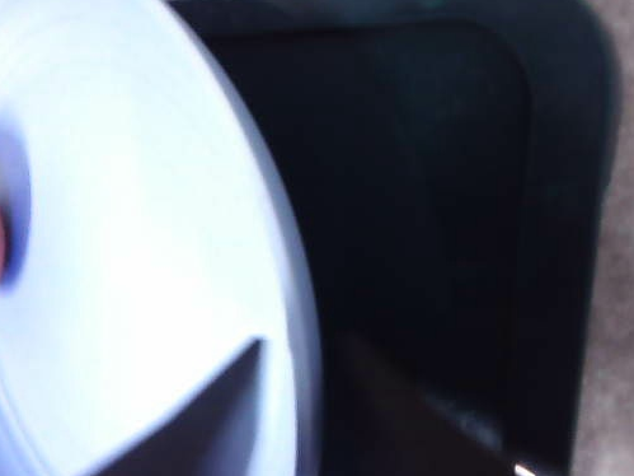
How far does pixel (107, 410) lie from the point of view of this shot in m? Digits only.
0.180
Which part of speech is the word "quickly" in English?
The word "quickly" is an adverb.
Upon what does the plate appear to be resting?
The plate appears to be resting on a dark, tray-like object.
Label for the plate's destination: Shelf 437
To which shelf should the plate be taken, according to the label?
The plate should be taken to Shelf 437.
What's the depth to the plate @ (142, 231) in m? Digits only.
0.152
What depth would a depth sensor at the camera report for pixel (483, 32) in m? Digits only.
0.099
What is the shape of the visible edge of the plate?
The visible edge of the plate is curved, as though part of a circle.
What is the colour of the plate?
White with a bluish tint
